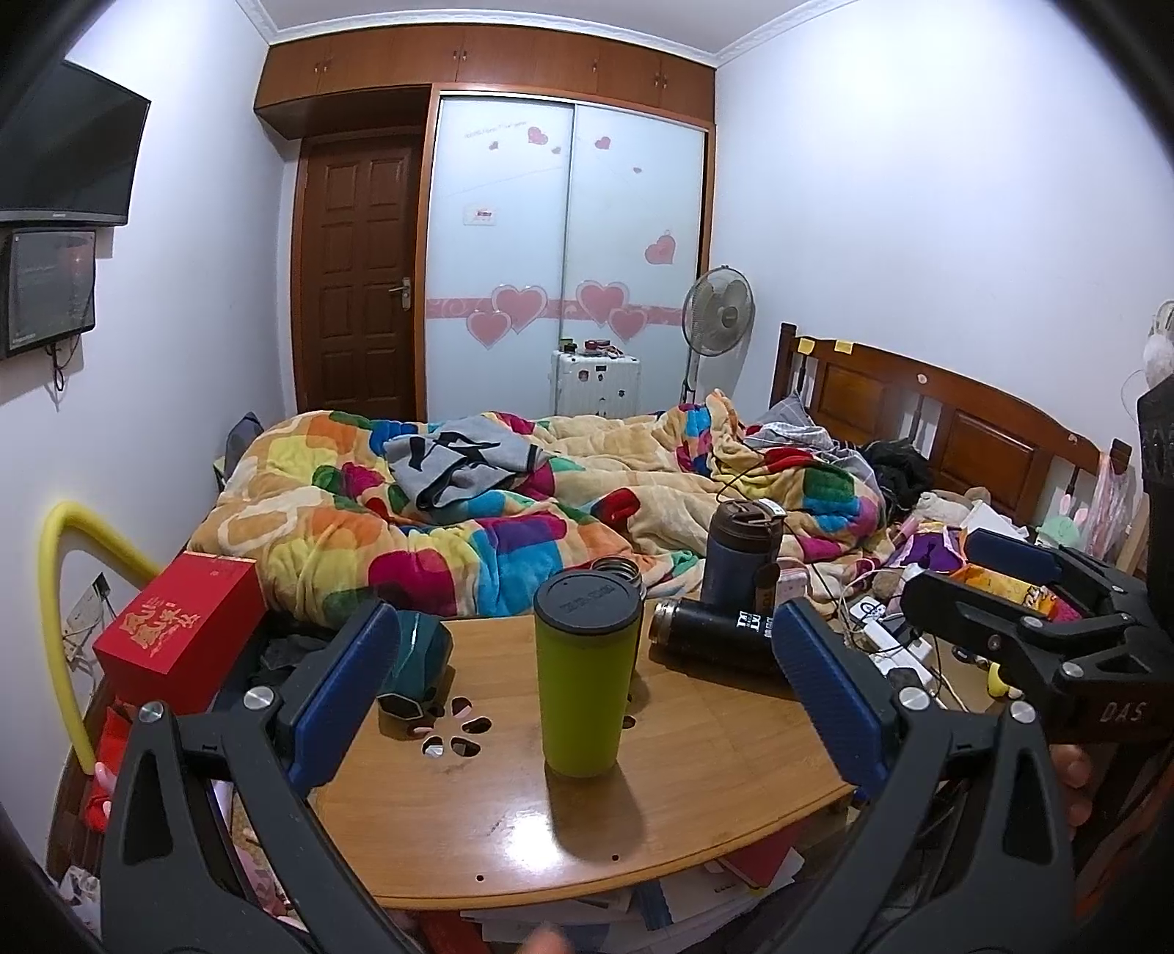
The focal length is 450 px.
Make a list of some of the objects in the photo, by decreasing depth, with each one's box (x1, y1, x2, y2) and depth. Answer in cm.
1. white suitcase: [551, 352, 641, 418]; 199.8 cm
2. electric fan: [681, 266, 755, 403]; 188.8 cm
3. colorful patchwork blanket: [189, 391, 888, 627]; 71.6 cm
4. white power strip: [849, 597, 937, 694]; 62.8 cm
5. dark blue travel mug: [700, 500, 784, 613]; 43.9 cm
6. black thermos bottle: [649, 598, 781, 678]; 41.4 cm
7. dark teal cup: [376, 611, 452, 722]; 36.2 cm
8. green tumbler: [533, 570, 641, 778]; 24.4 cm

